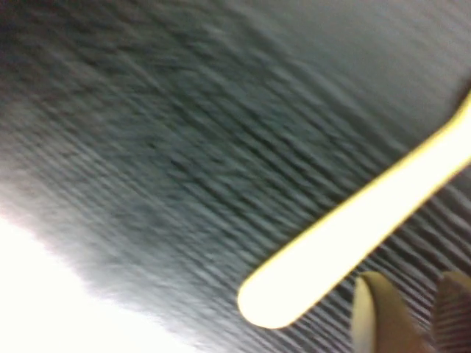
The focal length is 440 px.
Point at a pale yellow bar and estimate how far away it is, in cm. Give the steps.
Pixel: (307, 268)
Edges: (350, 197), (384, 238)
Span in pixels = sqrt((384 - 350)^2 + (238 - 197)^2) = 53 px
Physical span ≈ 2.1 cm
Distance from the camera = focal length * physical span / span in pixels = 440 * 2.1 / 53 = 17.4 cm
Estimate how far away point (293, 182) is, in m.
0.18
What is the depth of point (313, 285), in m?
0.18
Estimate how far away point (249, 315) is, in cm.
17.9
